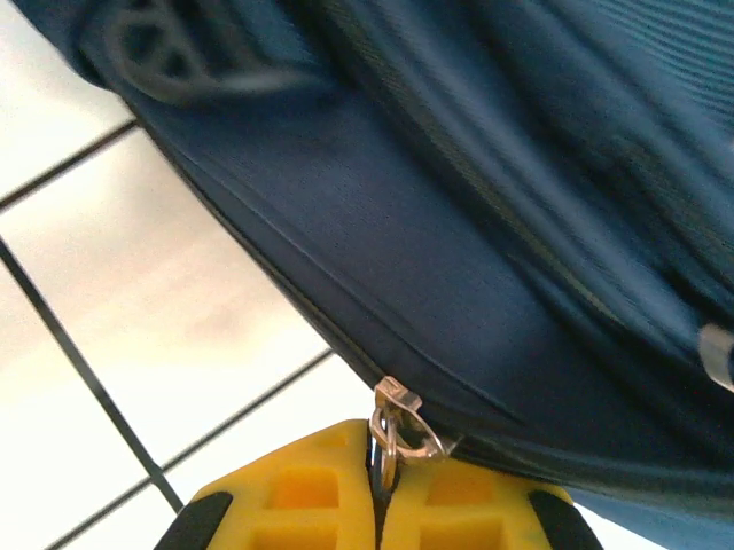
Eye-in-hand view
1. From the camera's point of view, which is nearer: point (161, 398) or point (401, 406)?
Point (401, 406).
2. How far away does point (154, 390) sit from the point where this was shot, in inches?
5.7 inches.
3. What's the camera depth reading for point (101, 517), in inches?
5.6 inches.
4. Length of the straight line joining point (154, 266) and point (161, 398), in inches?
1.7 inches.
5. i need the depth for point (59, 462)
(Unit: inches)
5.6 inches.
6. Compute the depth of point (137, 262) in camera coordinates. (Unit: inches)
5.8 inches.
